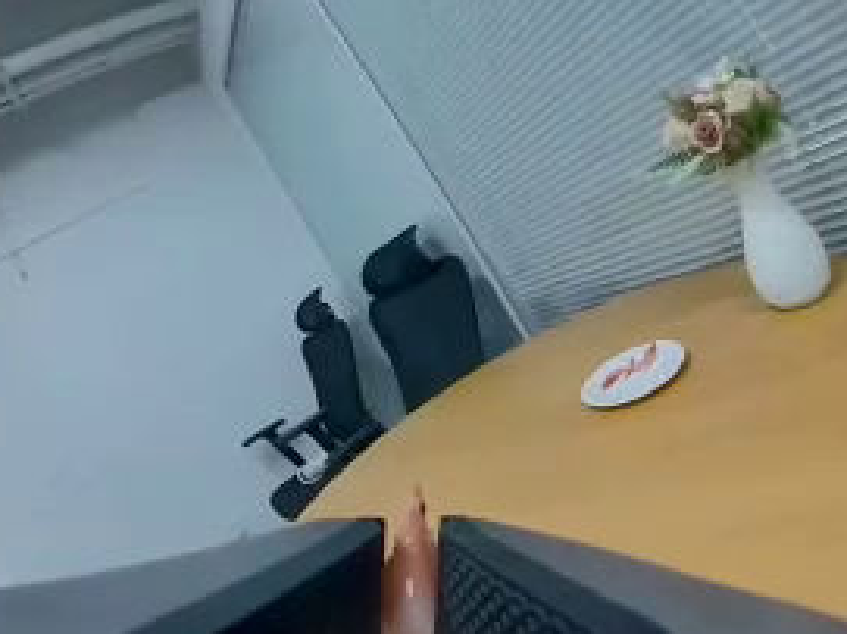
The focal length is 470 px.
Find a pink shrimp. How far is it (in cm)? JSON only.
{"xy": [407, 629], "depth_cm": 9.5}
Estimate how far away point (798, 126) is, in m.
0.593
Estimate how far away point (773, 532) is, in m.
0.265
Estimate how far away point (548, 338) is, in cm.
101.9
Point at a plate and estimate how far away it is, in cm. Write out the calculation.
Location: (636, 373)
Edges: (582, 395), (687, 353)
Span in pixels = sqrt((687 - 582)**2 + (395 - 353)**2) = 113 px
Actual span ~ 15.2 cm
Depth = focal length * actual span / span in pixels = 470 * 15.2 / 113 = 63.2 cm
